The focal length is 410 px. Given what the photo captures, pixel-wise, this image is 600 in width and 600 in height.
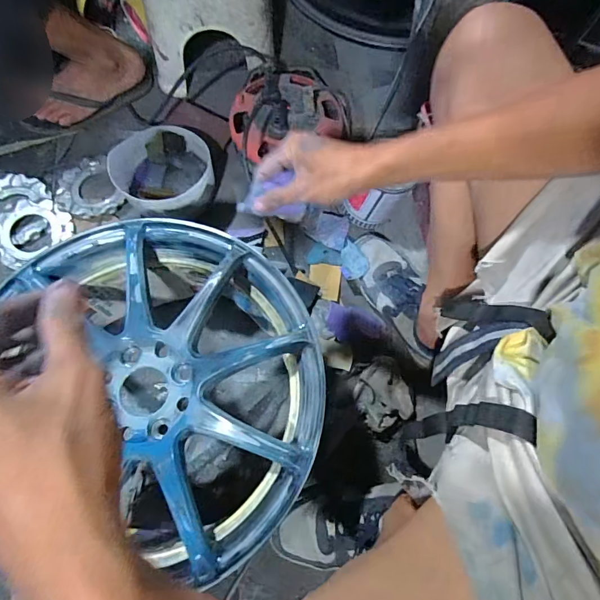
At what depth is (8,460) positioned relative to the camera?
0.160 m

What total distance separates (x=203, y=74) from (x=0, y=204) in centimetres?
44.8

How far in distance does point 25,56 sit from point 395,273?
745 mm

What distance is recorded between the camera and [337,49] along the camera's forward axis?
91.0 centimetres

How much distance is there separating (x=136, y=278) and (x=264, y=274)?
16.0 centimetres

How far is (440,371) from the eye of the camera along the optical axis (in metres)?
0.546

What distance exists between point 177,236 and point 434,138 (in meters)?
0.340

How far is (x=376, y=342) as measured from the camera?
71.1 cm

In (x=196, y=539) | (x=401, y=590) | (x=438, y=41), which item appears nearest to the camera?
(x=401, y=590)

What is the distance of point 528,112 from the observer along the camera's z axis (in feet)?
1.152

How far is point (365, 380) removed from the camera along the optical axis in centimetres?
66.0

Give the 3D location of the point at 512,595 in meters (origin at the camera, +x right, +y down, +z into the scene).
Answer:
(0.149, 0.207, 0.290)

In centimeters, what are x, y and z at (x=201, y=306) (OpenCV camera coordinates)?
(-12.4, 0.8, 52.0)

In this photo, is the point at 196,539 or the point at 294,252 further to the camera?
the point at 294,252

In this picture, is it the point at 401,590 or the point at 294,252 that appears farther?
the point at 294,252

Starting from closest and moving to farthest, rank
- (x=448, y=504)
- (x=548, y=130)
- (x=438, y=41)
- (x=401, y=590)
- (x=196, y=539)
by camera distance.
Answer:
(x=401, y=590) < (x=548, y=130) < (x=448, y=504) < (x=196, y=539) < (x=438, y=41)

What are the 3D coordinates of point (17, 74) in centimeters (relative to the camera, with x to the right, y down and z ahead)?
(-50.4, -40.3, 74.0)

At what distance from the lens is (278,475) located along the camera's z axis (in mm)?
475

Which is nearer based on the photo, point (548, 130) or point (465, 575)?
point (465, 575)

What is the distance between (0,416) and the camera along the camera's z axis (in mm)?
167

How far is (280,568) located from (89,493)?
0.531 meters

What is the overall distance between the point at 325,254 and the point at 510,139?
43.1 cm

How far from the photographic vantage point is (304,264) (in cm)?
74.9
